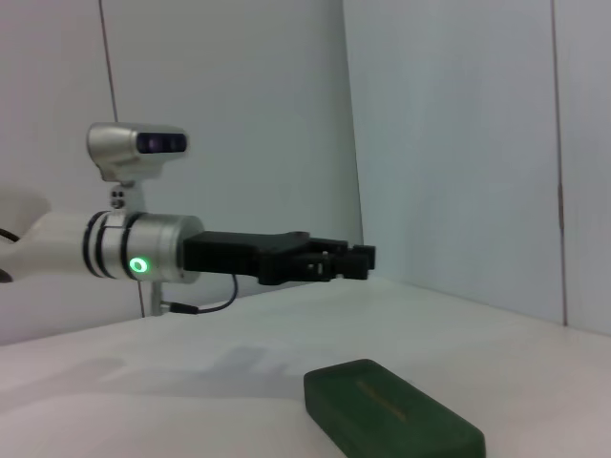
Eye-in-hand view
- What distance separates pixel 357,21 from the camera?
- 37.7 inches
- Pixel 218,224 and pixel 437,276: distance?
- 14.0 inches
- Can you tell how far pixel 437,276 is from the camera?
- 34.6 inches
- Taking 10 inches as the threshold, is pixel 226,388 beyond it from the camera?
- yep
